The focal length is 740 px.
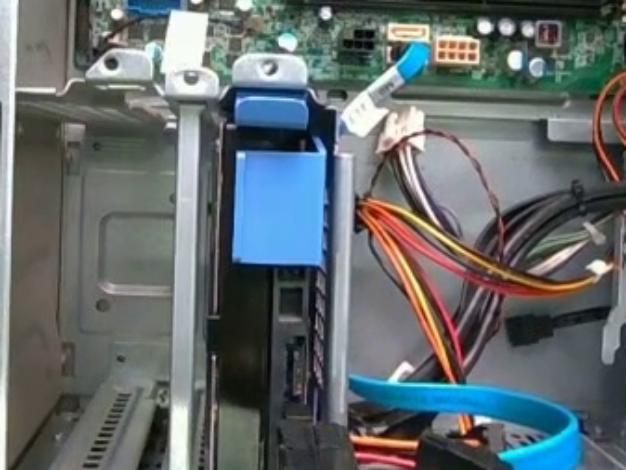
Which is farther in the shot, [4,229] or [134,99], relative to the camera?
[134,99]

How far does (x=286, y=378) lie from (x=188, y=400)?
0.079 feet

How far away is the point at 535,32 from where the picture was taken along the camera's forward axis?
1.012 feet

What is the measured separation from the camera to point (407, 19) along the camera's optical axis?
1.012ft

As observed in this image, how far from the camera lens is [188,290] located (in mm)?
174

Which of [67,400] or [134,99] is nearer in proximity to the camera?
[134,99]

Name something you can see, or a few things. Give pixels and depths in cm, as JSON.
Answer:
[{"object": "disk", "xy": [279, 331], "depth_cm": 17.8}]

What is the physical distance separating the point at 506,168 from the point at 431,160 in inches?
1.35

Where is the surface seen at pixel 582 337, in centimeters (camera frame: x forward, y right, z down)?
(34.7, 12.2, 4.6)

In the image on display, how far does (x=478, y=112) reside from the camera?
1.072ft

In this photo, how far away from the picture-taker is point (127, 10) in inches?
11.50

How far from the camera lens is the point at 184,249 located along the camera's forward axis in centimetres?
17.3

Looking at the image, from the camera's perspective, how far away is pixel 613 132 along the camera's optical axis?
0.316m

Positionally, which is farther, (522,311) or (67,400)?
(522,311)

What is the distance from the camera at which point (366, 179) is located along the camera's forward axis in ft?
1.060

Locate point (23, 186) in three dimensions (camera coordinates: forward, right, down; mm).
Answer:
(248, -101, -17)

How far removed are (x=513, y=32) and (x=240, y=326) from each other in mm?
199

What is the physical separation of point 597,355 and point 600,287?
0.034m
